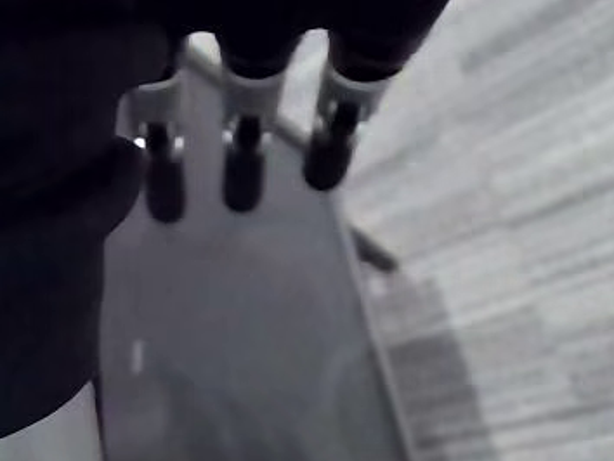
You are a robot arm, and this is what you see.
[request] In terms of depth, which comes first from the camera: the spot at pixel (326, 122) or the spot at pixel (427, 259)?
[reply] The spot at pixel (326, 122) is in front.
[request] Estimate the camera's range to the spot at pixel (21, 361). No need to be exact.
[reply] Its depth is about 2 inches.
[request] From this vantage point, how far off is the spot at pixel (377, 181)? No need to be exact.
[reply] It's 29 inches away.
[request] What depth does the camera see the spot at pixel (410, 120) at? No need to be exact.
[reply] I'd say 28 inches.
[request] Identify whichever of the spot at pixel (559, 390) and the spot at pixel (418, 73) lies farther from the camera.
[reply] That's the spot at pixel (418, 73).
